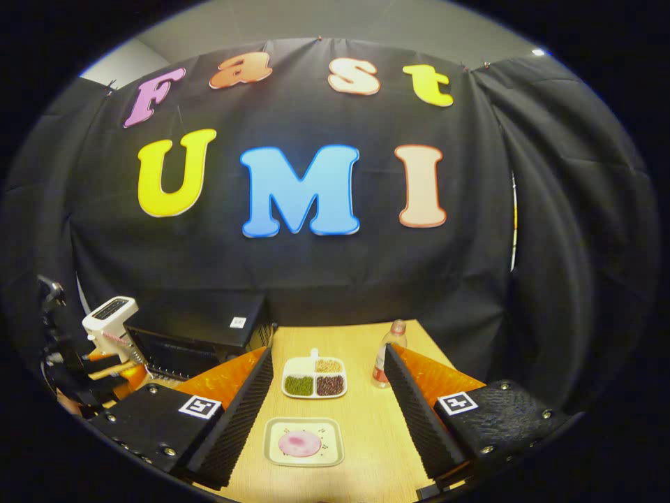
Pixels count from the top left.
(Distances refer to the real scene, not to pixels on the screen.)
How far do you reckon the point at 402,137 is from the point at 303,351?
31.1 inches
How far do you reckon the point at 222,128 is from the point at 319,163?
13.2 inches
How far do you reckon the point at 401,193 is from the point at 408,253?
8.3 inches
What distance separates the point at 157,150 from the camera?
19.0 inches
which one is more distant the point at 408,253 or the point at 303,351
the point at 408,253
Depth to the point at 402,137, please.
23.1 inches
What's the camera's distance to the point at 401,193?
24.8 inches
